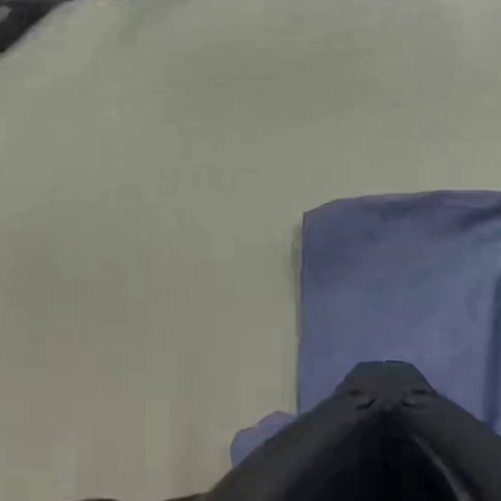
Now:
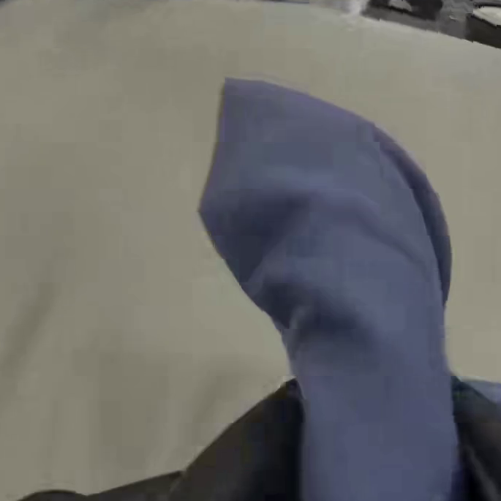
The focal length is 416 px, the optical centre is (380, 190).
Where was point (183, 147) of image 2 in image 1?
[292, 174]
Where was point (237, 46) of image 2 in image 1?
[316, 32]
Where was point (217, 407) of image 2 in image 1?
hidden
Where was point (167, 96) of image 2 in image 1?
[256, 109]
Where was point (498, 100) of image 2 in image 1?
out of view
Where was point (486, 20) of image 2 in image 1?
out of view
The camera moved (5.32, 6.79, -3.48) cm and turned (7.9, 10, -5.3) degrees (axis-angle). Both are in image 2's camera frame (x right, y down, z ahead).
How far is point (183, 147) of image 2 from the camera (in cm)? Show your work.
Same point in image 1: (292, 174)
Lens distortion: too large to triangulate
Depth ≈ 38.1 cm
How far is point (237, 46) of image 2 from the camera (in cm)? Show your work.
Same point in image 1: (316, 32)
Lens distortion: too large to triangulate
Depth ≈ 63.0 cm
